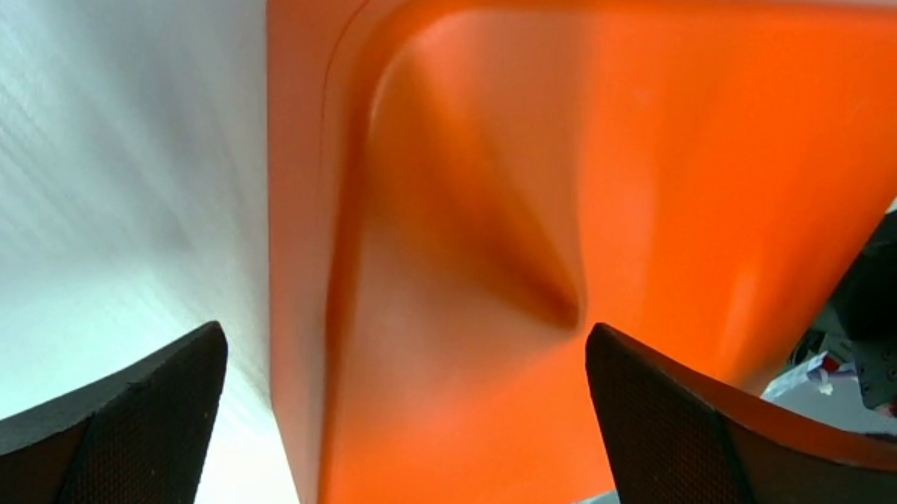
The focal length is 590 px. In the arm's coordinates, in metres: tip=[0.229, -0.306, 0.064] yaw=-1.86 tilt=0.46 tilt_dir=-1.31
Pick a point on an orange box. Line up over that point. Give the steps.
Orange box: at (534, 138)
Going straight down, the gripper lands at: (405, 337)
Error right in the image ≈ 0.019 m
Error up in the image ≈ 0.058 m
Image right, in the arm's axes = (cos(yaw), sin(yaw)) = (cos(-1.86), sin(-1.86)) = (-0.285, -0.958)
Image up, in the arm's axes = (-sin(yaw), cos(yaw)) = (0.958, -0.285)
Move = error right * image right + error up * image up = 0.019 * (-0.285, -0.958) + 0.058 * (0.958, -0.285) = (0.050, -0.035) m
Goal = tip + move = (0.229, -0.306) + (0.050, -0.035) = (0.279, -0.341) m
Distance to move = sqrt(0.050^2 + (-0.035)^2) = 0.061 m
Already lined up (within 0.02 m)? 0.061 >= 0.02, so no
